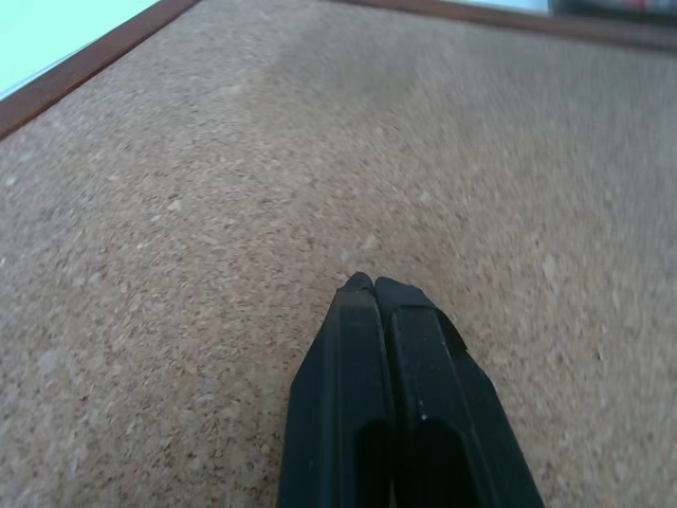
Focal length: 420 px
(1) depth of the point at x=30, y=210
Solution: It's about 12.8 cm away.
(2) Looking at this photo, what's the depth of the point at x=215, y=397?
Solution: The depth is 9.2 cm.
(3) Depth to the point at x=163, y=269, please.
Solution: About 11.4 cm.
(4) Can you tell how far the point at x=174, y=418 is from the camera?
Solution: Maybe 8.9 cm.
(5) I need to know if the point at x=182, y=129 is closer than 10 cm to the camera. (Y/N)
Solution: N
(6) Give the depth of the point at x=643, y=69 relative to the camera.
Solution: About 17.7 cm.
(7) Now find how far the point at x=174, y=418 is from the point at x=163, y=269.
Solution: Roughly 4.2 cm.
